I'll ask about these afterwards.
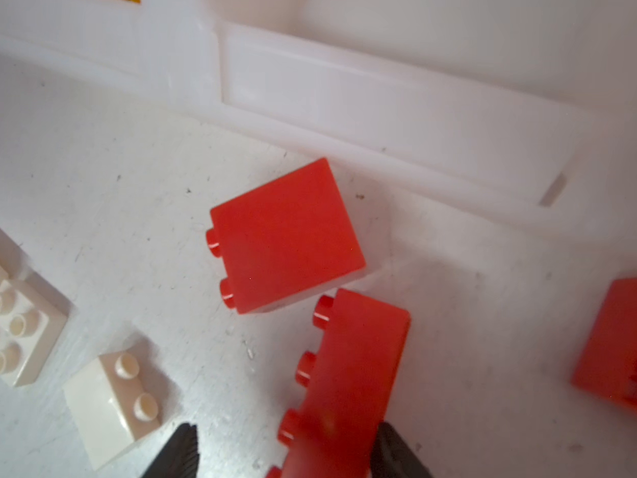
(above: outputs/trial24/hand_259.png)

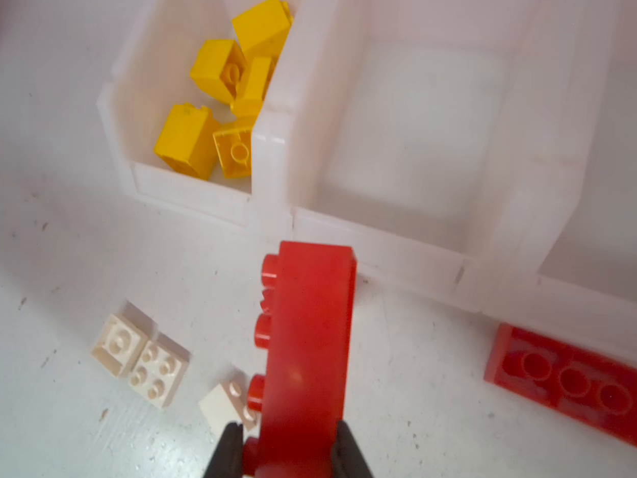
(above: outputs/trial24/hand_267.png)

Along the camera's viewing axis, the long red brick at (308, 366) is 3.3 inches out.
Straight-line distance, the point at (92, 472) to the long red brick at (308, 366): 9.5 inches.
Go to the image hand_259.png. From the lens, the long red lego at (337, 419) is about 3.5 inches away.
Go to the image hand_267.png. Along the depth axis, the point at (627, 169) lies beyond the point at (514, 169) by 2.3 inches.
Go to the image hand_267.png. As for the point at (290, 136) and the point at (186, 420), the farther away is the point at (186, 420).
